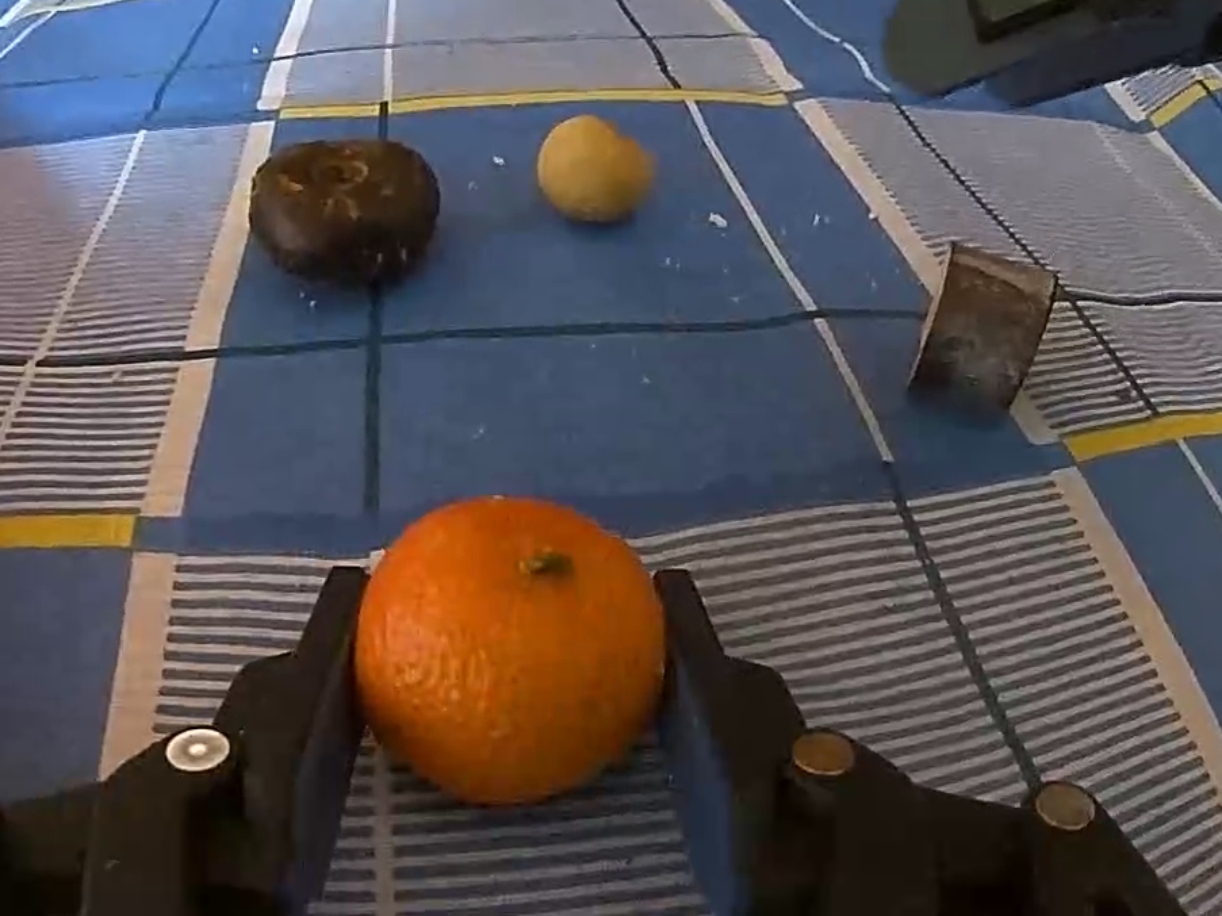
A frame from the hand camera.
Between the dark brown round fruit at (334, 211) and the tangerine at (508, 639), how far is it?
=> I'd say 115 mm.
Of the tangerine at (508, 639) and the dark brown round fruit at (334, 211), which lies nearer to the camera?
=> Pretty sure it's the tangerine.
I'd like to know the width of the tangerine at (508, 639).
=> Looks like 36 mm.
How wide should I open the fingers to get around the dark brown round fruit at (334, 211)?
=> About 42 mm across.
